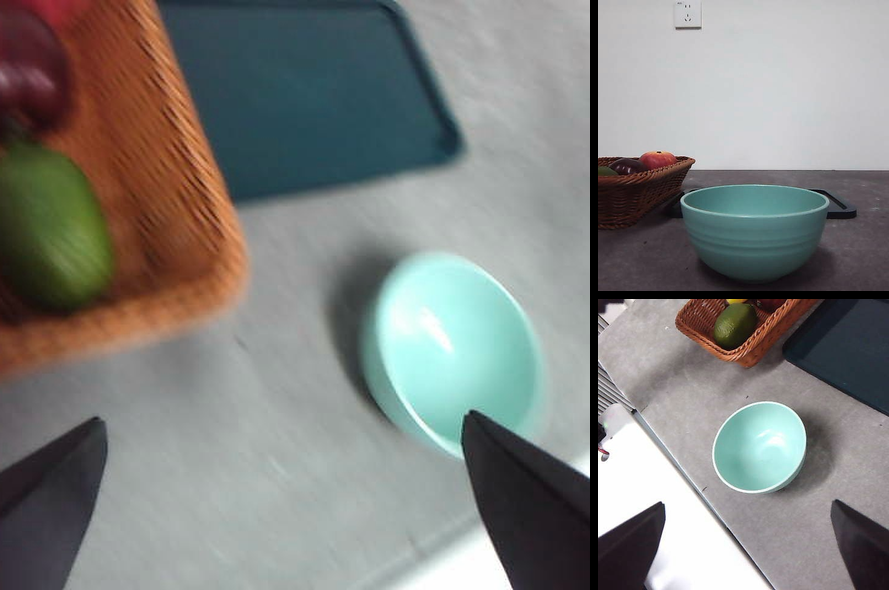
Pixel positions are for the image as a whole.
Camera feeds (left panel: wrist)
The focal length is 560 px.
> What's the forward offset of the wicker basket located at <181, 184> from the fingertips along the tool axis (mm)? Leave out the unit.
196
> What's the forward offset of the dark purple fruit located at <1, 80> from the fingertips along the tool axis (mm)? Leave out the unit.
175
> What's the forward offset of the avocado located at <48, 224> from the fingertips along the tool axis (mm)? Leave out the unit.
136
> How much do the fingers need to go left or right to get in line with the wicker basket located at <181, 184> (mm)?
left: 58
